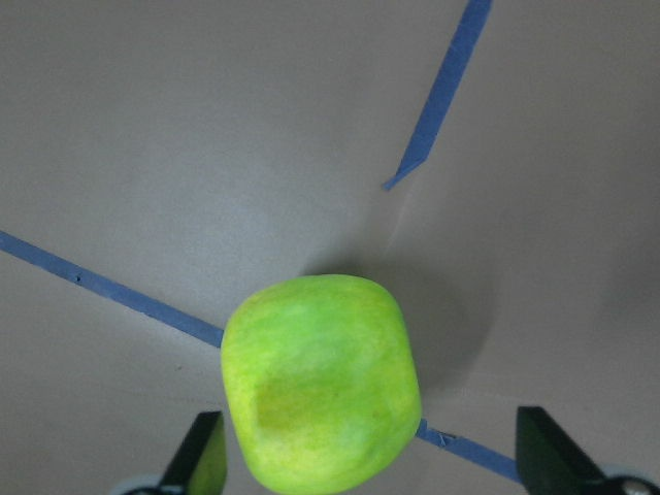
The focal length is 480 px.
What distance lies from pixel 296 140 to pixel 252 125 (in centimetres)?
2.2

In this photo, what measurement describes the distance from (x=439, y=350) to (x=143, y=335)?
5.87 inches

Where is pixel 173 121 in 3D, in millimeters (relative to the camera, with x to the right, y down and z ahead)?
(-75, -60, 227)

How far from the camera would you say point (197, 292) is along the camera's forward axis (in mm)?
238

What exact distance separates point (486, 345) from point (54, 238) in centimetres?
22.2

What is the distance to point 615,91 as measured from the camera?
0.192 meters

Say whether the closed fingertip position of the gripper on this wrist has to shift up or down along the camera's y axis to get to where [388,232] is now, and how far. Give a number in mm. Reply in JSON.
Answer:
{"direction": "up", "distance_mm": 64}

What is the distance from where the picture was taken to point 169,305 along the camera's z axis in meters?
0.242

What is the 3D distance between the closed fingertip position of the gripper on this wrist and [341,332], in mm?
30

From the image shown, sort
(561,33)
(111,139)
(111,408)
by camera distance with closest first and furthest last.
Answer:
1. (561,33)
2. (111,139)
3. (111,408)

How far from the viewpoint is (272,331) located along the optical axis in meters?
0.165

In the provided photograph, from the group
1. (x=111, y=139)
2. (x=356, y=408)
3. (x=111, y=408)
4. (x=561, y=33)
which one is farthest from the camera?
(x=111, y=408)

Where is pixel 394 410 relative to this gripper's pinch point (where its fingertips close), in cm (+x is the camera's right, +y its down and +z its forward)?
(0.9, -0.2, 0.4)

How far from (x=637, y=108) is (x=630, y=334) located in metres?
0.094

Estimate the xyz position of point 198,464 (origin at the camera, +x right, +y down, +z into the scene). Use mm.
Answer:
(-33, 53, 118)

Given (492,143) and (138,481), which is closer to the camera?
(492,143)

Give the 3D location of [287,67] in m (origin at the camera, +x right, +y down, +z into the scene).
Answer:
(-0.020, -0.080, 0.213)

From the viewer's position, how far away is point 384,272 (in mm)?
220

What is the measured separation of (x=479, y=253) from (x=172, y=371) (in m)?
0.163

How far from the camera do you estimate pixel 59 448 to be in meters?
0.269

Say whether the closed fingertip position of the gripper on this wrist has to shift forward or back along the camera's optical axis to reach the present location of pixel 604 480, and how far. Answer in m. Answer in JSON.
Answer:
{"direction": "back", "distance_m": 0.052}

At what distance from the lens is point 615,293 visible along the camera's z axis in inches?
8.00

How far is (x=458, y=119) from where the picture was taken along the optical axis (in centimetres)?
20.4

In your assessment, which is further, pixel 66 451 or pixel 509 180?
pixel 66 451

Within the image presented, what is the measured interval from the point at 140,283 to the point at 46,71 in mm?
114

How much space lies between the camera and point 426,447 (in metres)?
0.229

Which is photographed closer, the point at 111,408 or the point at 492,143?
the point at 492,143
